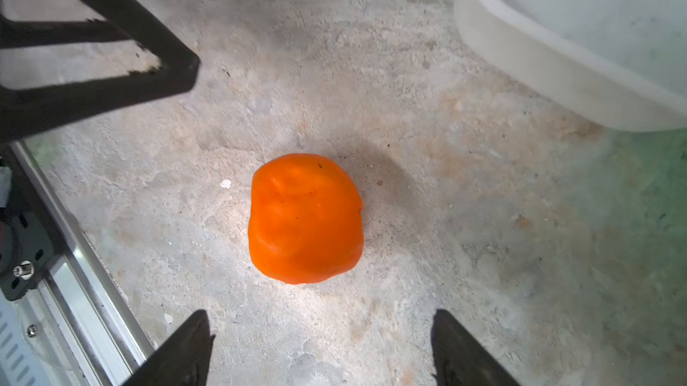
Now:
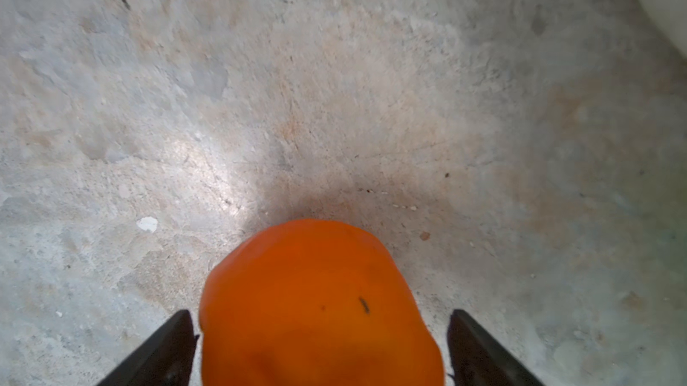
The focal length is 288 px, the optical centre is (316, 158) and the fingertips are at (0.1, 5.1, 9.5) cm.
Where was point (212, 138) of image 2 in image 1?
[263, 134]
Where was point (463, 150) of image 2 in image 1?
[395, 130]
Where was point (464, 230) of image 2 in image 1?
[403, 178]
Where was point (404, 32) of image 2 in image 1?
[358, 74]
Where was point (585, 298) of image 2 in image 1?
[489, 221]
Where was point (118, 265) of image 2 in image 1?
[207, 210]
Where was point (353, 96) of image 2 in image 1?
[334, 107]
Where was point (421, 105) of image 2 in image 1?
[370, 108]
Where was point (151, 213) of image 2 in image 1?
[228, 177]
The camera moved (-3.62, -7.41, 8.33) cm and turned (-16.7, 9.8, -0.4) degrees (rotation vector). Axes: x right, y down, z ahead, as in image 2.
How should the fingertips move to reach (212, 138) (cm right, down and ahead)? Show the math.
Same point in image 1: (263, 134)
Lens distortion: small
With the camera's turn undone = (263, 134) rotated by (16.7, -9.8, 0.4) degrees = (204, 40)
Parallax in y = 40 - 138 = -98 px
Pixels from centre = 40 - 158 = -118 px
Depth = (focal length * move down - pixels from centre * move ahead) / parallax = (288 * (-7.41) - (-118) * 8.33) / (-98) = (-2134.08 - (-982.94)) / (-98) = -1151.14 / (-98) = 11.7 cm
Right of the camera = (x - centre x) * depth / focal length = (212 - 316) * 11.7 / 288 = -4.2 cm
Down from the camera = (y - centre y) * depth / focal length = (138 - 158) * 11.7 / 288 = -0.8 cm
Offset = (right, down, depth) - fingertips = (-4.2, -0.8, 11.7) - (0.1, 5.1, 9.5) = (-4.3, -5.9, 2.2) cm
Between the fingers? no
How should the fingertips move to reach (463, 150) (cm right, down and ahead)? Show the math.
Same point in image 1: (395, 130)
Lens distortion: small
With the camera's turn undone = (395, 130) rotated by (16.7, -9.8, 0.4) degrees = (348, 43)
Parallax in x = 348 - 463 = -115 px
Pixels from centre = 348 - 316 = 32 px
Depth = (focal length * move right - pixels from centre * move ahead) / parallax = (288 * (-3.62) - 32 * 8.33) / (-115) = (-1042.56 - 266.56) / (-115) = -1309.12 / (-115) = 11.4 cm
Right of the camera = (x - centre x) * depth / focal length = (463 - 316) * 11.4 / 288 = 5.8 cm
Down from the camera = (y - centre y) * depth / focal length = (150 - 158) * 11.4 / 288 = -0.3 cm
Offset = (right, down, depth) - fingertips = (5.8, -0.3, 11.4) - (0.1, 5.1, 9.5) = (5.7, -5.4, 1.9) cm
Between the fingers? no
